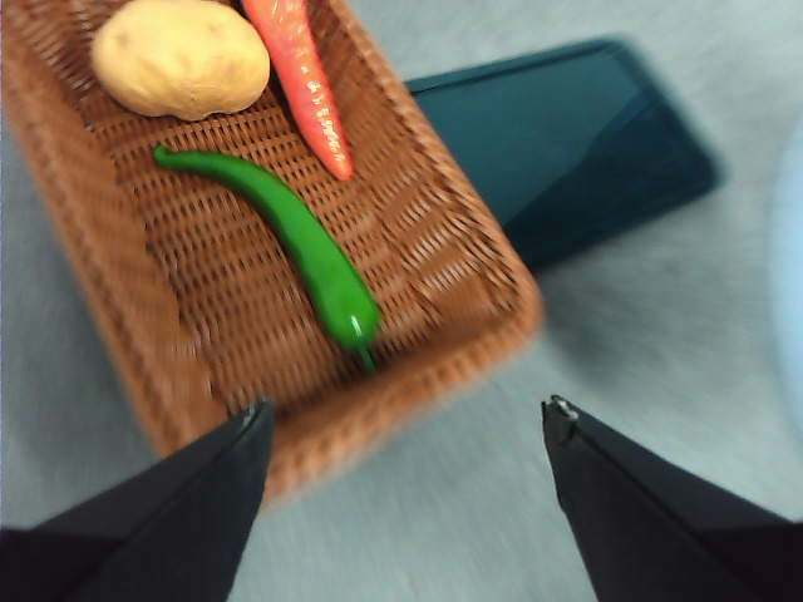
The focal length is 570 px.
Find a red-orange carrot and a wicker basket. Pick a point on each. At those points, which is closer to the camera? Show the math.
Red-orange carrot: at (308, 88), depth: about 34.3 cm
Wicker basket: at (112, 289), depth: about 24.8 cm
Depths: 24.8 < 34.3
Closer to the camera: wicker basket
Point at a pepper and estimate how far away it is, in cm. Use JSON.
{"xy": [303, 243], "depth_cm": 30.9}
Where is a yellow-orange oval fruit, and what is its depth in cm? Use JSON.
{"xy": [183, 57], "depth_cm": 30.7}
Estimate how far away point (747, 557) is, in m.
0.066
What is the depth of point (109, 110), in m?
0.338
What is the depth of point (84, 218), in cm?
25.7
